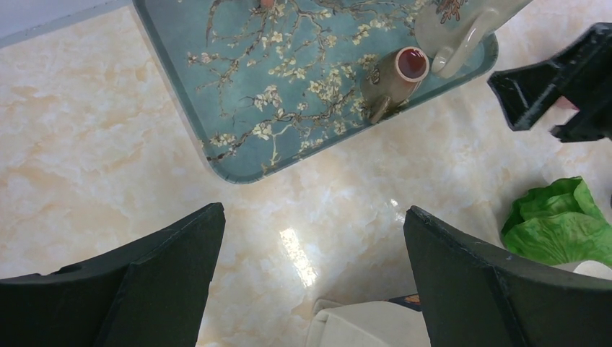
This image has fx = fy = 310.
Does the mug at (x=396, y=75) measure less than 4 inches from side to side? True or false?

True

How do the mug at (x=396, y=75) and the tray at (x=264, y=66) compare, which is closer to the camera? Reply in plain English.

Weighing the mug at (x=396, y=75) against the tray at (x=264, y=66) for camera distance, the nearer is the mug.

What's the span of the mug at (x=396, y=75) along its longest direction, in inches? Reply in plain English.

A ruler laid along the mug at (x=396, y=75) would read about 3.8 inches.

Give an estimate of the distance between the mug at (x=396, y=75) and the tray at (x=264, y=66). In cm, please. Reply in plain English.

The segment joining the mug at (x=396, y=75) and the tray at (x=264, y=66) has a length of 17.4 centimeters.

